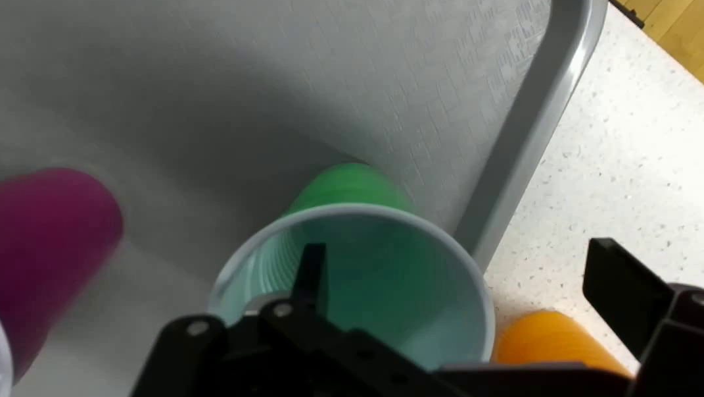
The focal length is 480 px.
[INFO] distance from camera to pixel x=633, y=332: 5.1 inches
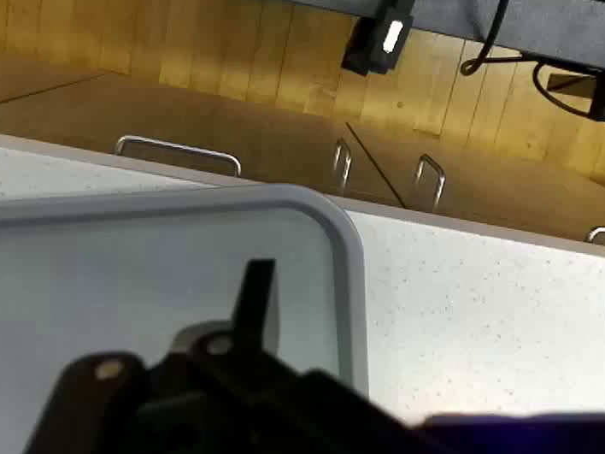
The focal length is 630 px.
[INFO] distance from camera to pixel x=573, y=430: 3.7 inches
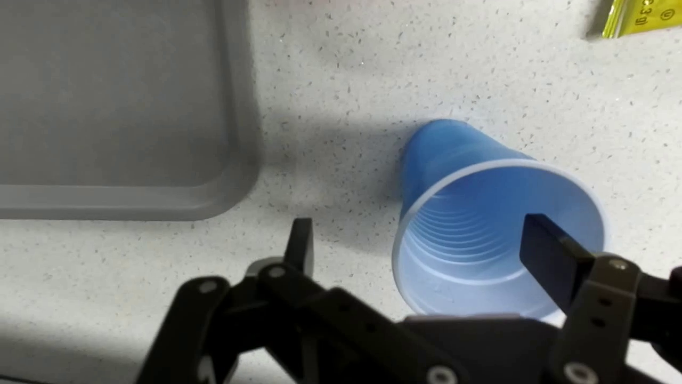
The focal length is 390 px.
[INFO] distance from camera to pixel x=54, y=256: 12.5 inches
